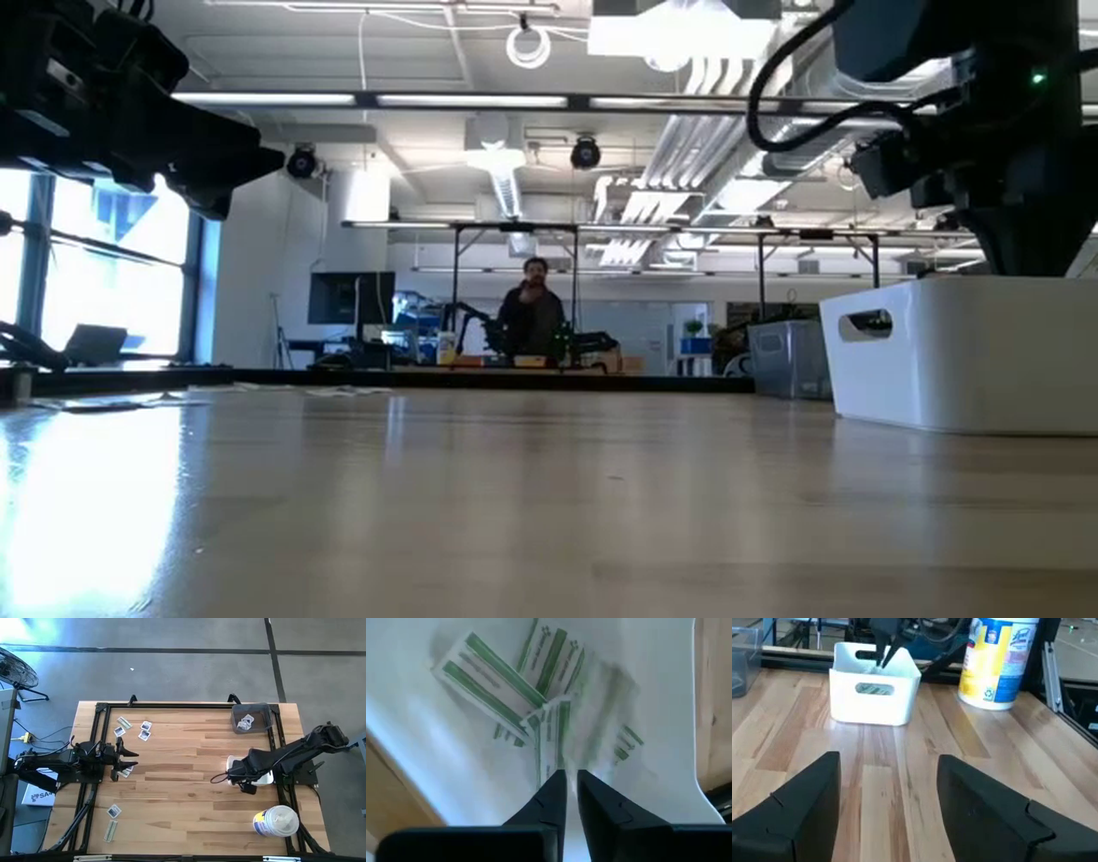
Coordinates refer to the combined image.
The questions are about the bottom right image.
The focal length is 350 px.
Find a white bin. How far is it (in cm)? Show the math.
Pixel: (873, 699)
Edges: (829, 680), (917, 688)
Size in the image = sqrt((917 - 829)^2 + (688 - 680)^2) = 88 px
Actual size ≈ 13.1 cm
Depth = focal length * actual size / size in the image = 350 * 13.1 / 88 = 52.1 cm
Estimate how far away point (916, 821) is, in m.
0.348
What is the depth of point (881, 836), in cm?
32.5
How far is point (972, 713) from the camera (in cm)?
62.5
